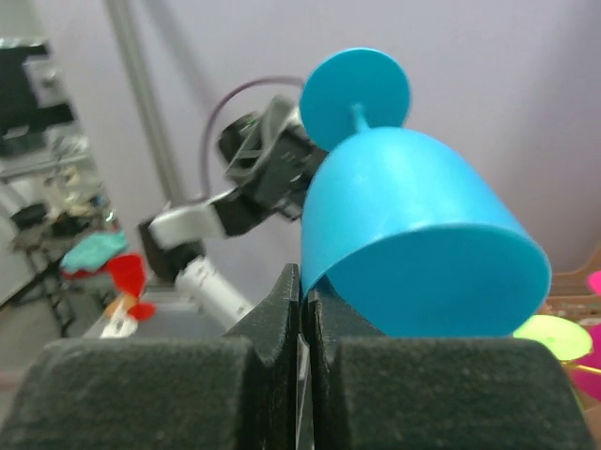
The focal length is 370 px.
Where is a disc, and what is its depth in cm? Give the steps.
Position in the image: (332, 83)
Endpoints: (300, 113), (405, 76)
Size in pixels = √((405 - 300)² + (113 - 76)²) = 111 px
Actual size ≈ 5.9 cm
Distance = focal length × actual size / size in pixels = 370 × 5.9 / 111 = 19.7 cm
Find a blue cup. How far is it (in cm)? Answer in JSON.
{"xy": [443, 269], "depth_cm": 15.5}
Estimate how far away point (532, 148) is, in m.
0.741
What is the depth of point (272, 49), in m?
0.713
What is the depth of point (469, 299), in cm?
15.0
